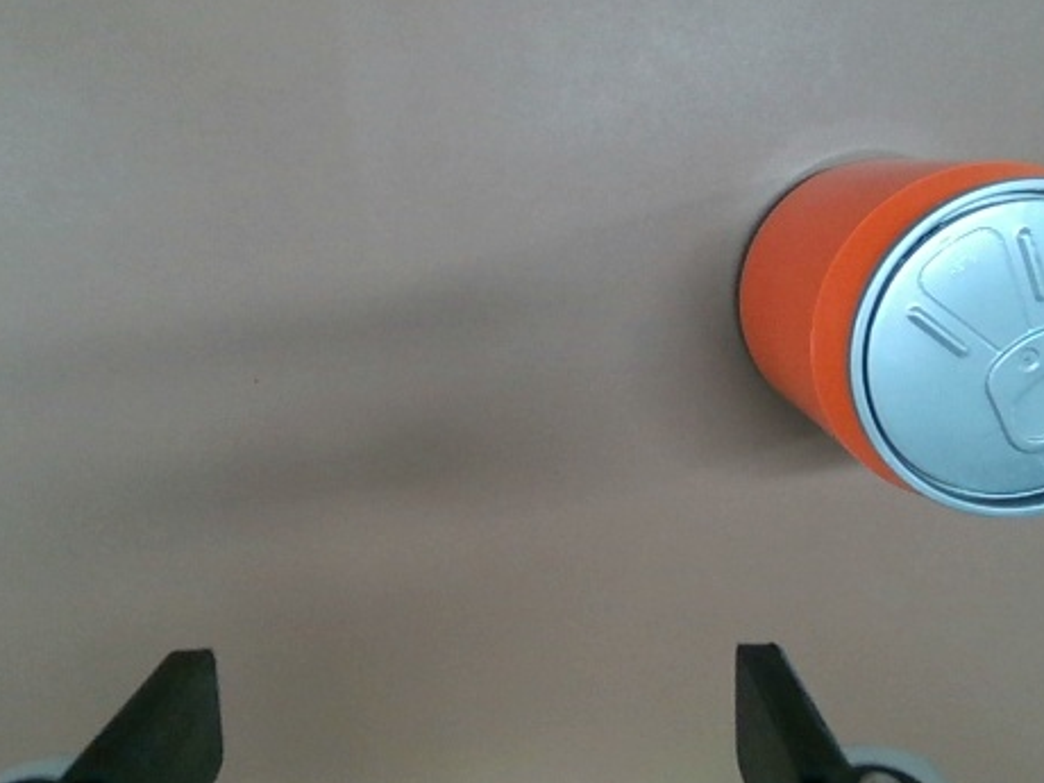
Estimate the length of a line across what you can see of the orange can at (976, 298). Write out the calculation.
Real size: about 16.3 cm
Endpoints: (900, 485), (1031, 163)
Size in pixels = sqrt((1031 - 900)^2 + (485 - 163)^2) = 348 px
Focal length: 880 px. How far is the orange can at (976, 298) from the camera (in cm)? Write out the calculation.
Depth = focal length * real size / size in pixels = 880 * 16.3 / 348 = 41.2 cm
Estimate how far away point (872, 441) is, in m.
0.424
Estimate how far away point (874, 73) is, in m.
0.582
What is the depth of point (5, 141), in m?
0.598
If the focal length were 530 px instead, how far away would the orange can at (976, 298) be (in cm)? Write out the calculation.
Depth = focal length * real size / size in pixels = 530 * 16.3 / 348 = 24.8 cm
